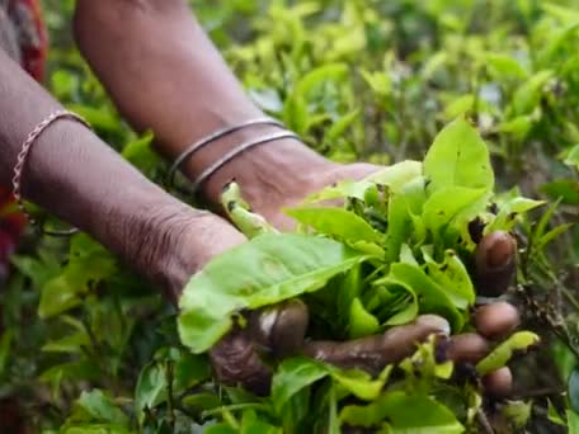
Q: From the camera's point of view, which is nearer: the thin metal bracelet located at [23, 163] or the young pale green leaf located at [257, 282]? Reply in plain English.
A: The young pale green leaf, I think.
Q: Length of the silver bangle located at [213, 138] (longest side)? Reply in plain English.
A: I'd put the silver bangle located at [213, 138] at 65 millimeters.
